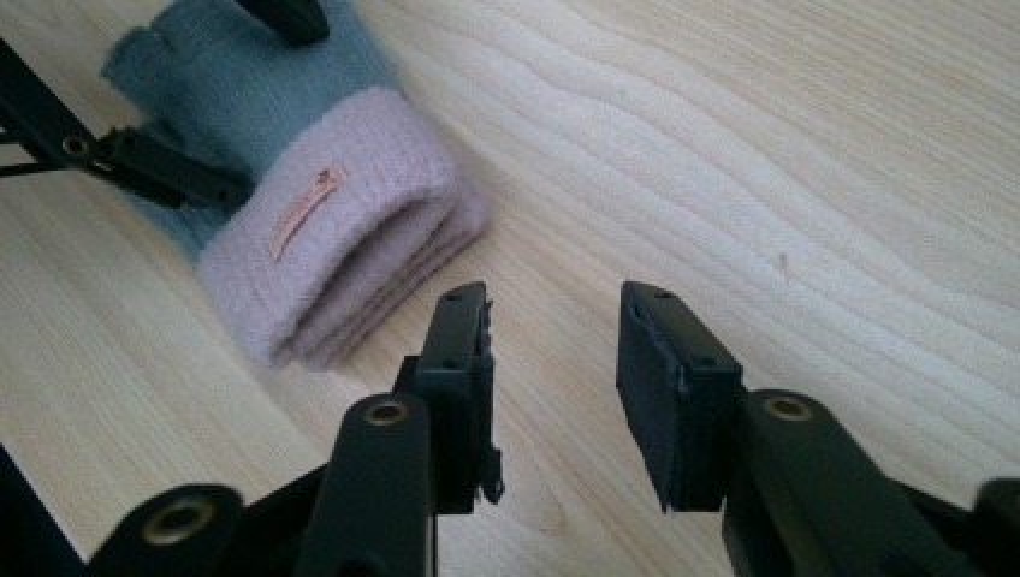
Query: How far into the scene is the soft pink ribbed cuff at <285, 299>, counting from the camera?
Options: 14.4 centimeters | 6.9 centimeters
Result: 14.4 centimeters
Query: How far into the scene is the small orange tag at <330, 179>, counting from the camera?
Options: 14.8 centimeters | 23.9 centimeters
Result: 14.8 centimeters
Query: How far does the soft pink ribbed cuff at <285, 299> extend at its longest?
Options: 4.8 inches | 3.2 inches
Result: 3.2 inches
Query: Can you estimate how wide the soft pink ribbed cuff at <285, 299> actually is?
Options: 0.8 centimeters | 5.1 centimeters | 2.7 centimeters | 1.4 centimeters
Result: 5.1 centimeters
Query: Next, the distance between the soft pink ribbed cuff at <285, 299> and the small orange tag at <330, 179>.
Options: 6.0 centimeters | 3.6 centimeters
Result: 3.6 centimeters
